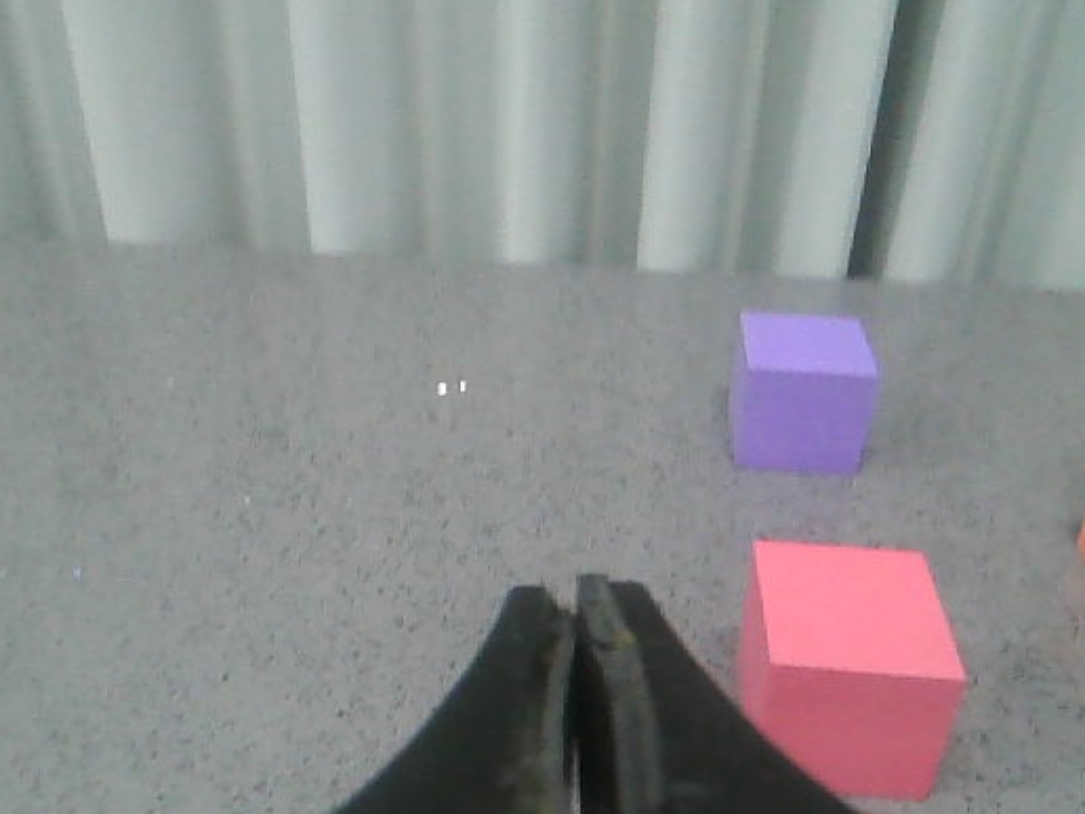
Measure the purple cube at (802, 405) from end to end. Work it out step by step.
Physical size ≈ 7.8 cm
Edge pixels: (798, 469), (809, 315)
Apparent size = √((809 - 798)² + (469 - 315)²) = 154 px
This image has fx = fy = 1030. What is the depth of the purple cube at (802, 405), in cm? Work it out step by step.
Distance from the camera = focal length · physical size / apparent size = 1030 · 7.8 / 154 = 52.2 cm
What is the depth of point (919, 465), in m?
0.524
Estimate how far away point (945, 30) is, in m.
0.640
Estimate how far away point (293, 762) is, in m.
0.357
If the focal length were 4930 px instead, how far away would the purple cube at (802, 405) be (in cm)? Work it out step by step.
Distance from the camera = focal length · physical size / apparent size = 4930 · 7.8 / 154 = 249.7 cm
